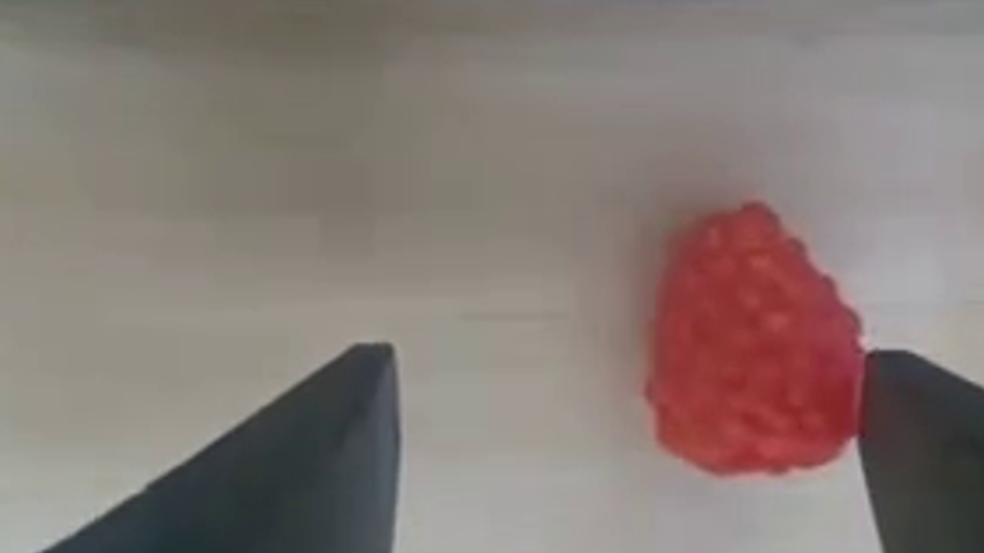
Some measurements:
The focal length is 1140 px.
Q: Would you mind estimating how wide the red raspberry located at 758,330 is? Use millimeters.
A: 21 millimeters
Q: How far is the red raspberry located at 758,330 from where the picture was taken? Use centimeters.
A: 11.7 centimeters
